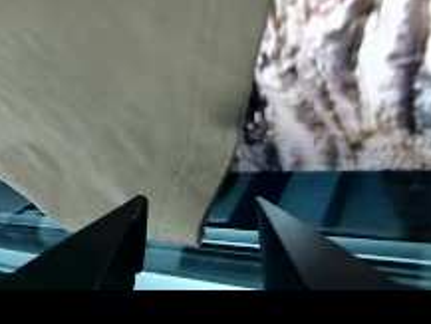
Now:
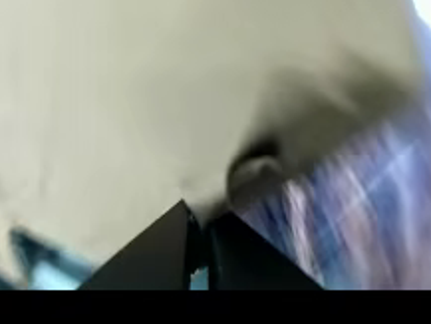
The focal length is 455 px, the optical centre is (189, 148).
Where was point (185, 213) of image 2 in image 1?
on the gripper
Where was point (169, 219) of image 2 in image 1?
on the gripper
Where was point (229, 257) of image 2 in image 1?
on the gripper
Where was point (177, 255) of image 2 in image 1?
on the gripper
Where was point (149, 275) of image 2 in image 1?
on the gripper
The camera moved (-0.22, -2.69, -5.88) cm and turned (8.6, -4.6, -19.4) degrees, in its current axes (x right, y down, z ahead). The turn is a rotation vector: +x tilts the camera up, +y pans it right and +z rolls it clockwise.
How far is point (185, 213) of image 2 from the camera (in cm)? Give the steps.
Match in image 1: it moves with the camera, so can't triangulate
Depth ≈ 14.6 cm
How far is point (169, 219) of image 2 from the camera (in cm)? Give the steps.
Match in image 1: it moves with the camera, so can't triangulate
Depth ≈ 14.0 cm
